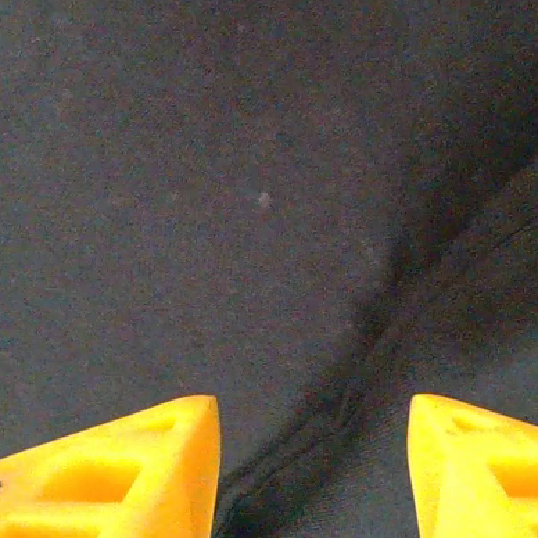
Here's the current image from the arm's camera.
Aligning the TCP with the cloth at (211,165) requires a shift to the left.
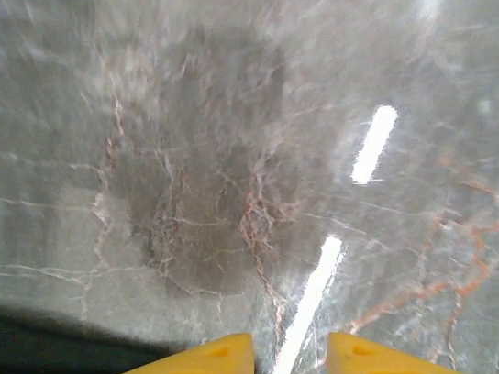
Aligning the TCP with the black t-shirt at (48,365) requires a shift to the left.
